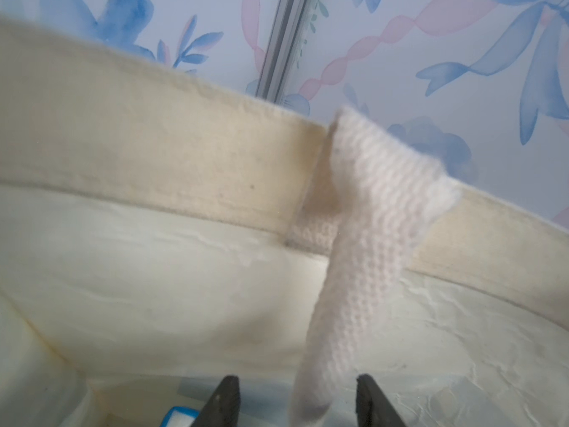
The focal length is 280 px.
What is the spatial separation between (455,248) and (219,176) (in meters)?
0.07

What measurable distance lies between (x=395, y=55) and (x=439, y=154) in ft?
0.46

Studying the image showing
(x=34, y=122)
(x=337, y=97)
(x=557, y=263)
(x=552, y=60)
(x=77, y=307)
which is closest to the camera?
(x=34, y=122)

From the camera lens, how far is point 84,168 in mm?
65

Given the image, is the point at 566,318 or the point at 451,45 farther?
the point at 451,45

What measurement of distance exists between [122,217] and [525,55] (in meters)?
0.41

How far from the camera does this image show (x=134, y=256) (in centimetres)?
8.6

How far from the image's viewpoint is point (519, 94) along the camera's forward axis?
0.32 meters

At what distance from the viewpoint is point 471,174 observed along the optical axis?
378 millimetres

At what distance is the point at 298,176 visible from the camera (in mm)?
68

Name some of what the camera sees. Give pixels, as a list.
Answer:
- cream woven handle [360, 231]

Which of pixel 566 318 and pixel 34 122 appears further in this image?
pixel 566 318

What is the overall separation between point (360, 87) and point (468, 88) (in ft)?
0.47

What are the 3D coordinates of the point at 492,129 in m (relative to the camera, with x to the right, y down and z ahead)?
(0.261, -0.098, 0.344)

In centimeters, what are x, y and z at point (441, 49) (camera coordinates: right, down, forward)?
(19.5, -18.8, 34.7)

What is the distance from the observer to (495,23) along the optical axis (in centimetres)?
30.8

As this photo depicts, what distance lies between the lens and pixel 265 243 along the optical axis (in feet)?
0.26

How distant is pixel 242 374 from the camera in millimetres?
137
